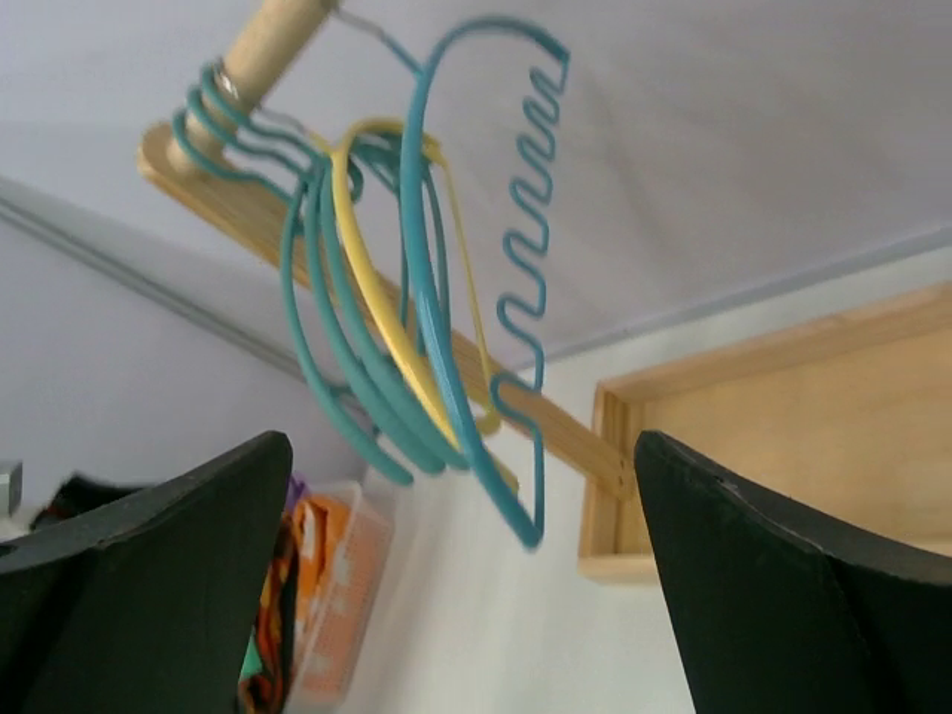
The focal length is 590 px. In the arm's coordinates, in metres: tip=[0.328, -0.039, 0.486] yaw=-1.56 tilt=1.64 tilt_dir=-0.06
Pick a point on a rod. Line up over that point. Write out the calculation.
Rod: pixel (268, 37)
Where the gripper would land: below the image
Gap right in the image ≈ -0.049 m
Gap up in the image ≈ 0.233 m
Image right, in the arm's axes = (cos(yaw), sin(yaw)) = (cos(-1.56), sin(-1.56)) = (0.011, -1.000)
Image up, in the arm's axes = (-sin(yaw), cos(yaw)) = (1.000, 0.011)
Move = gap right * image right + gap up * image up = -0.049 * (0.011, -1.000) + 0.233 * (1.000, 0.011) = (0.232, 0.052) m
New position = tip + move = (0.328, -0.039) + (0.232, 0.052) = (0.560, 0.013) m
Length of the move = sqrt(0.232^2 + 0.052^2) = 0.238 m
Already lined up (within 0.02 m)? 0.238 >= 0.02, so no
